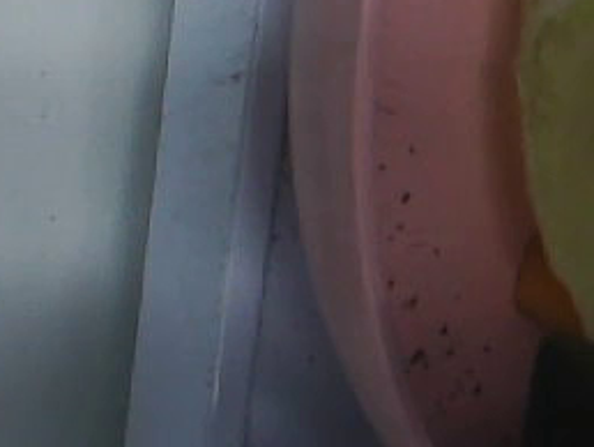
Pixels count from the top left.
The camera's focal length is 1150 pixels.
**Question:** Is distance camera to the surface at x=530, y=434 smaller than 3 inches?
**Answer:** No

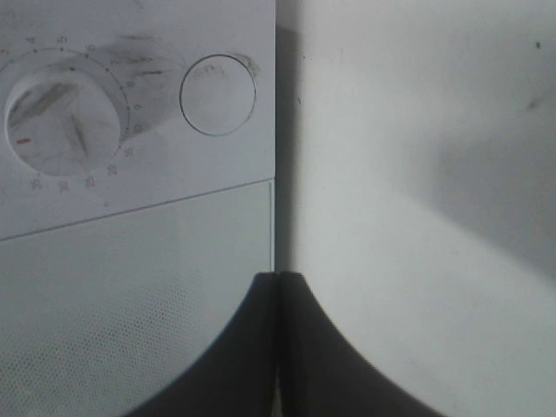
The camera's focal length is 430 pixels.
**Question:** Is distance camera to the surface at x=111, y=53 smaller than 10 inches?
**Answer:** Yes

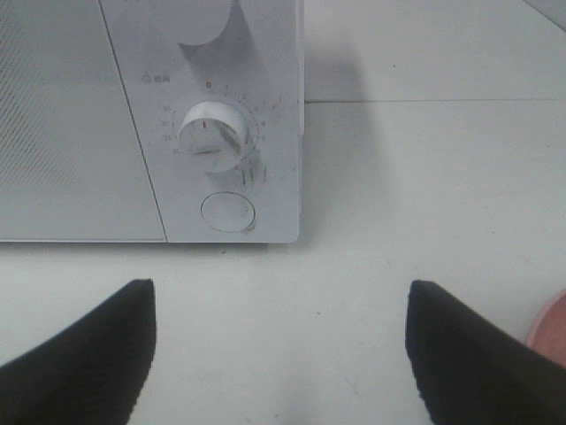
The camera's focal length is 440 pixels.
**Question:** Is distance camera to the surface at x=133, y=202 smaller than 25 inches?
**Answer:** Yes

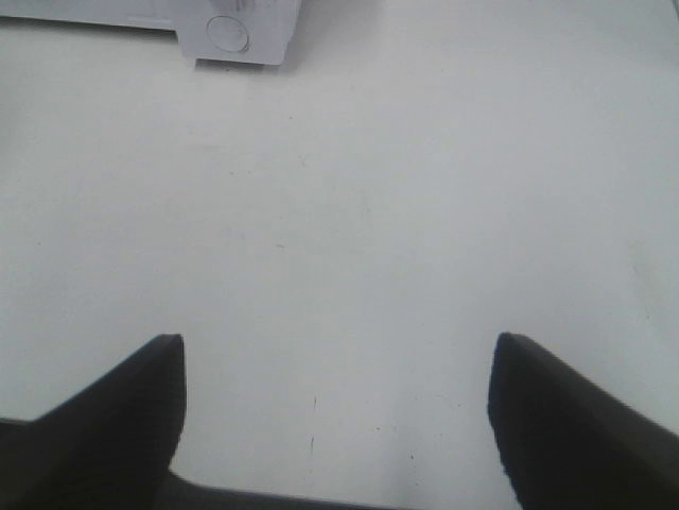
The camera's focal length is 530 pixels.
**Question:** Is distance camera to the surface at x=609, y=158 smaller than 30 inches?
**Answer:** Yes

